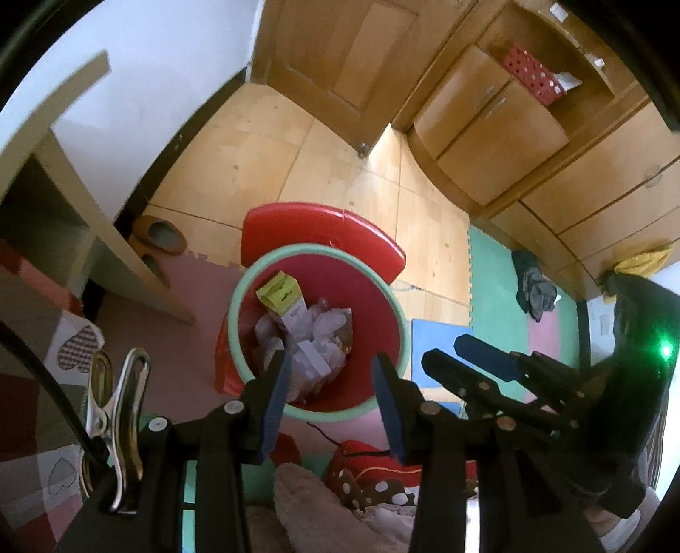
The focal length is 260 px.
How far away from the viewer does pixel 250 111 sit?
3.434 feet

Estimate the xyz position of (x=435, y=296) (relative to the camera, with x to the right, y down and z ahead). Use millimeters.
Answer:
(446, 24, 1026)

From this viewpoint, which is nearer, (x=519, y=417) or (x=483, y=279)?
(x=519, y=417)

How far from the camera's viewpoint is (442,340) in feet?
3.182

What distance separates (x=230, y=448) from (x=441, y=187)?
1438 millimetres

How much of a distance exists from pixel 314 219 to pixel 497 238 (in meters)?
1.332

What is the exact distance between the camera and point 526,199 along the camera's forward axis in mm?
913

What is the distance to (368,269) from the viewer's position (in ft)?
1.304

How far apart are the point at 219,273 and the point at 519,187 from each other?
131.7 cm

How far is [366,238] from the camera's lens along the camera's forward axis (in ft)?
1.383

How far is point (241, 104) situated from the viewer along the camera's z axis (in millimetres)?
1046

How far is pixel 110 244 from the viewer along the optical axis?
0.230 m

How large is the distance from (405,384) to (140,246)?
0.903m

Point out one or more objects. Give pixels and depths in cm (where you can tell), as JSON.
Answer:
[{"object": "yellow-green carton", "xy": [282, 298], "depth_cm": 38.1}, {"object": "desk", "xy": [85, 220]}]

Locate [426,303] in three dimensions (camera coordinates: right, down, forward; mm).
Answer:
(394, 54, 1000)

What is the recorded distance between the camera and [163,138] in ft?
2.302

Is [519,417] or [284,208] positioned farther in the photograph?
[284,208]
